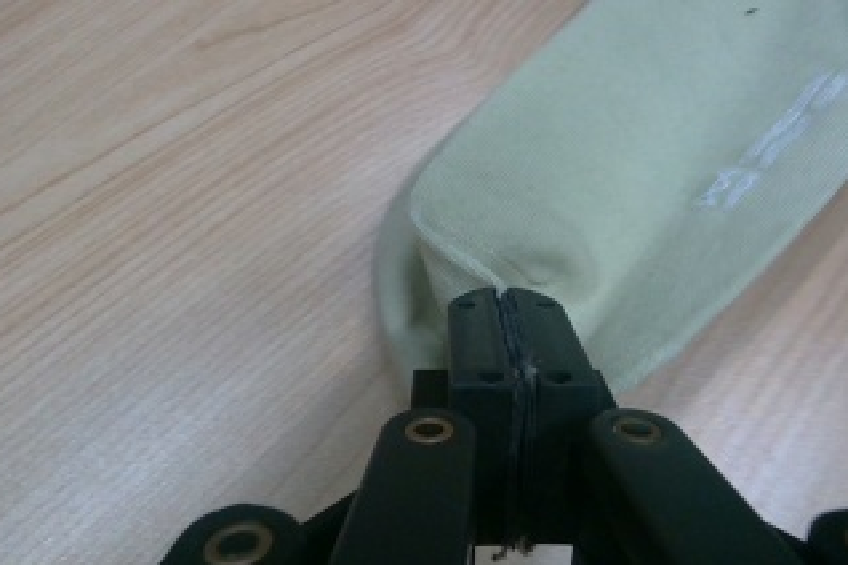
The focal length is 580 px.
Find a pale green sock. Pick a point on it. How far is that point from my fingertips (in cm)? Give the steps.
Where the fingertips would meet: at (494, 358), depth ≈ 11.4 cm
Pale green sock: at (638, 169), depth ≈ 13.5 cm
Ahead = object depth - fingertip depth = 13.5 - 11.4 = 2.1 cm
Right of the fingertips ≈ 3.5 cm
Down from the fingertips ≈ -4.3 cm
Straight-line distance = sqrt(ahead^2 + right^2 + down^2) = sqrt(2.1^2 + 3.5^2 + (-4.3)^2) = 5.9 cm
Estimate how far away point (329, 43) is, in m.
0.157
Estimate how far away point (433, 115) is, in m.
0.151
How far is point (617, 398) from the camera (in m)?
0.112
